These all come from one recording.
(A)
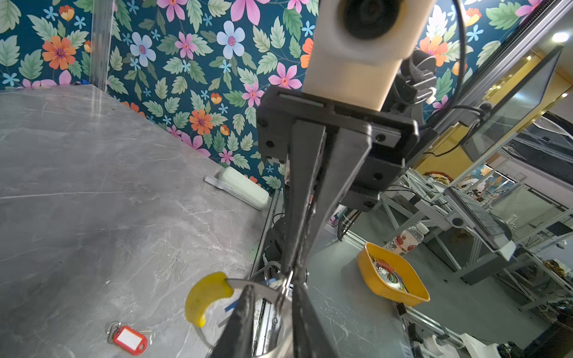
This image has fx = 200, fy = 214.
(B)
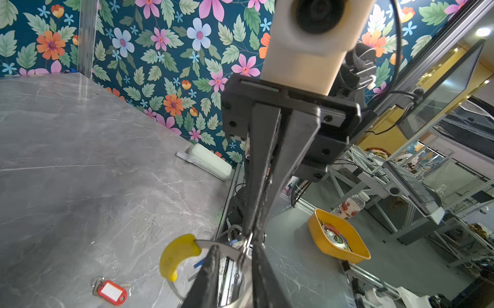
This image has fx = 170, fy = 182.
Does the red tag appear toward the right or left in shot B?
left
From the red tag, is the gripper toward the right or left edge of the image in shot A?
right
